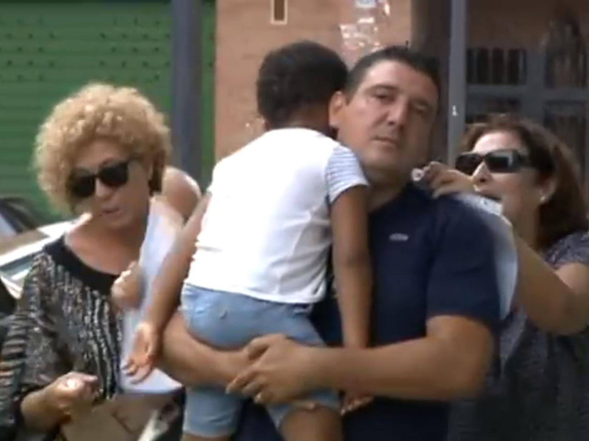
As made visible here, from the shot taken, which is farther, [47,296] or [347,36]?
[347,36]

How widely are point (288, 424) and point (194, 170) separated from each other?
6.96 metres

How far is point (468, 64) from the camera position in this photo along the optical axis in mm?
16672

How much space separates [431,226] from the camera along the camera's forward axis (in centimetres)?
333

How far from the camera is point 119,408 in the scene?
4.11m

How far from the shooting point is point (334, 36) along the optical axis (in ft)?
51.0

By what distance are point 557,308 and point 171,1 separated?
7868mm

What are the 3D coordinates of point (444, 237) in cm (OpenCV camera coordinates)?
(27, 3, 331)

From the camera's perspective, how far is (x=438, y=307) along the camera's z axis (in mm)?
3254

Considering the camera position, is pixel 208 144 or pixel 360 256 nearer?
pixel 360 256

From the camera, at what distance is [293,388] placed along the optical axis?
325cm

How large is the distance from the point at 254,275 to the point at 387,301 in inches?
10.0

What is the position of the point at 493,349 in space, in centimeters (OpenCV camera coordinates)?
(36, 23, 333)

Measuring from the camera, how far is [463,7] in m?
13.9

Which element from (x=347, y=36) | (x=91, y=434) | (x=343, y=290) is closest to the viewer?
(x=343, y=290)

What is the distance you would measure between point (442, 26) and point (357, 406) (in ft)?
44.2

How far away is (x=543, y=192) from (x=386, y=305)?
107 centimetres

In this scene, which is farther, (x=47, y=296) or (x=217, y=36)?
(x=217, y=36)

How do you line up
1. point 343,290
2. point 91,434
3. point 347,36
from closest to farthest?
point 343,290
point 91,434
point 347,36

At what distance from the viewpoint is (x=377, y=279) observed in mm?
3328

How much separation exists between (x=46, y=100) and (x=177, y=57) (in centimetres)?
763

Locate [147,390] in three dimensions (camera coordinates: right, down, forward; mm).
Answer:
(-326, 379, 4082)

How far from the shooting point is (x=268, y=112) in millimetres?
3586
